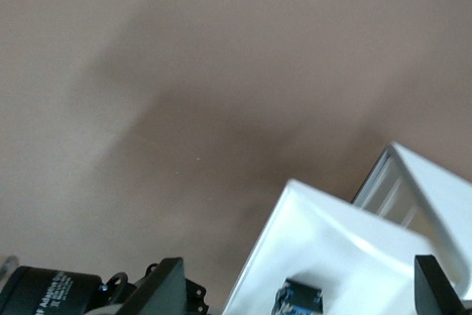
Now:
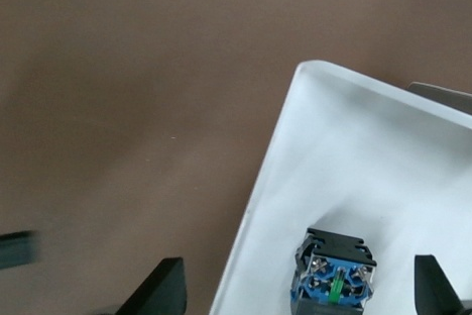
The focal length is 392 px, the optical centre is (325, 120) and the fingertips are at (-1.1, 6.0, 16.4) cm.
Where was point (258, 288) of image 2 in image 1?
[250, 310]
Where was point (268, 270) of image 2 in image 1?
[259, 299]
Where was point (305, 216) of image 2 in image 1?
[286, 271]
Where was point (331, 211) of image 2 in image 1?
[303, 270]
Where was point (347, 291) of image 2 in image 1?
out of view
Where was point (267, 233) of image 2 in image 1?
[259, 279]
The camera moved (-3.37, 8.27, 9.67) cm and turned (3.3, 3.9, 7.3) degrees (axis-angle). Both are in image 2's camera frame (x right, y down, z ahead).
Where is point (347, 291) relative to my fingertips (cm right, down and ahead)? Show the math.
Match in image 1: out of view, so can't triangulate
Depth ~ 20.3 cm
Right of the camera = (x - centre x) * depth / focal length = (347 - 325) * 20.3 / 392 = 1.1 cm
Down from the camera = (y - centre y) * depth / focal length = (291 - 120) * 20.3 / 392 = 8.9 cm
Offset = (right, down, depth) - fingertips = (1.1, 8.9, 20.3) - (-1.1, 6.0, 16.4) = (2.2, 2.9, 3.9) cm
Would closing now pinch that exact spot? no
